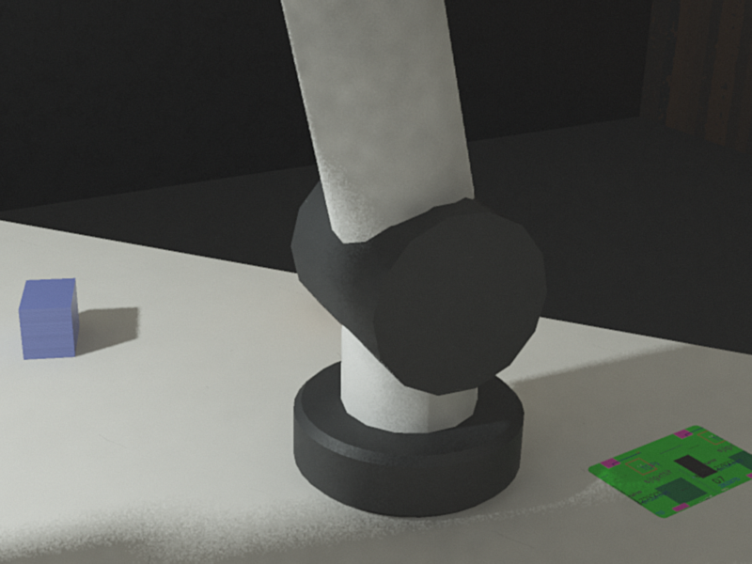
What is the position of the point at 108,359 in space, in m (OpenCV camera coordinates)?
(-0.164, 0.048, 0.718)

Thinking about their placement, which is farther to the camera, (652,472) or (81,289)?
(81,289)

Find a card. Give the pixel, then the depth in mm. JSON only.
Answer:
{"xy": [677, 470], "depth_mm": 615}

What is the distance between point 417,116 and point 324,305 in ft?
0.39

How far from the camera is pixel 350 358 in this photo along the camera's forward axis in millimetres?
581

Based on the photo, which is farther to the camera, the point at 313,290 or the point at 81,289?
the point at 81,289

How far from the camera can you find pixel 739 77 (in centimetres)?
382.8

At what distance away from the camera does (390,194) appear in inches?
20.56

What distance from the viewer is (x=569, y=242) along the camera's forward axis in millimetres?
3072

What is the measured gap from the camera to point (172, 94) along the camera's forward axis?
3.32 m

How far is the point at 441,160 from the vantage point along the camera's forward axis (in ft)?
1.72

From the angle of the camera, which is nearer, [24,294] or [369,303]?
[369,303]

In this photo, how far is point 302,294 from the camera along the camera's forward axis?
32.12 inches

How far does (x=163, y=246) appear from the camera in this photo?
2.97m

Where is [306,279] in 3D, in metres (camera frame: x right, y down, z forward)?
(-0.035, -0.001, 0.597)

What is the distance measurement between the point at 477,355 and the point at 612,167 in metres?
3.23

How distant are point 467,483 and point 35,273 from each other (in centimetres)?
41.1

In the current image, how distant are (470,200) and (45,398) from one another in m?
0.29
